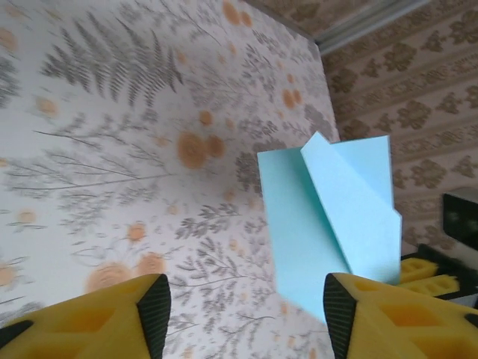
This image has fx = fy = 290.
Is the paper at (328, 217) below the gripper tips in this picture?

No.

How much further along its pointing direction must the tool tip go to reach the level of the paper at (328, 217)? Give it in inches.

Approx. 3.7 inches.

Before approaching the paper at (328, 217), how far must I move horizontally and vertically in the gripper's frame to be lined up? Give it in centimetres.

Shift 5.6 centimetres right and 3.5 centimetres down.

